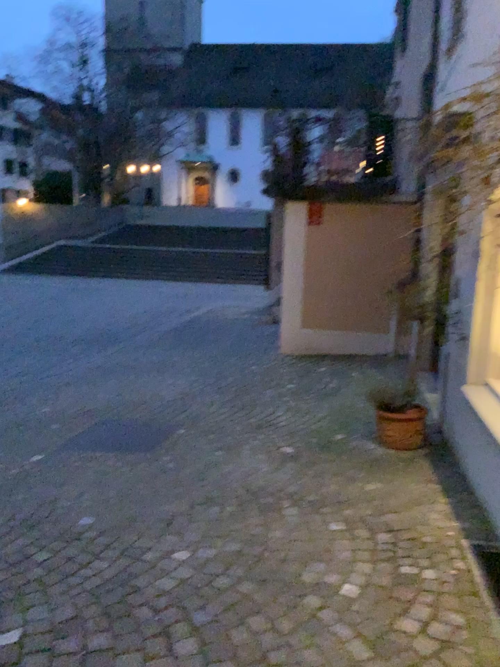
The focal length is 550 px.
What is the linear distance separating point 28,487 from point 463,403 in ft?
9.24

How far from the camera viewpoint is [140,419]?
4.91m

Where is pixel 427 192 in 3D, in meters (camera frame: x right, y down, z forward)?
(1.06, -0.79, 3.30)

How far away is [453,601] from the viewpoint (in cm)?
222

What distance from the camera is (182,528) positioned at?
2.94 metres

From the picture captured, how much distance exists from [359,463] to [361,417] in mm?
1003

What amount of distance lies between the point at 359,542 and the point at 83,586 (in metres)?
1.31

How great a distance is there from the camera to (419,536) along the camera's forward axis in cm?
275

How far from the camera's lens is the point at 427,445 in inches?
162

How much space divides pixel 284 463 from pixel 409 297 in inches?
59.0

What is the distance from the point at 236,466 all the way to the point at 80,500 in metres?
1.05

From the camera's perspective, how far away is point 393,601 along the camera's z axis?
7.31ft

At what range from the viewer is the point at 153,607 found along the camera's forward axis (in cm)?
226

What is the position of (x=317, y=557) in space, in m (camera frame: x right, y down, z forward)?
(0.32, 1.08, 2.58)

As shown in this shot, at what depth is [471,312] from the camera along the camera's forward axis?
11.3ft

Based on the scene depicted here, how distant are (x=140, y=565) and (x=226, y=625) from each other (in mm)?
624

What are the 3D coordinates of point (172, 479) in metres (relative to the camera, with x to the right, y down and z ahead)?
(-0.51, 1.01, 3.65)

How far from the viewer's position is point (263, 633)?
2.07 meters
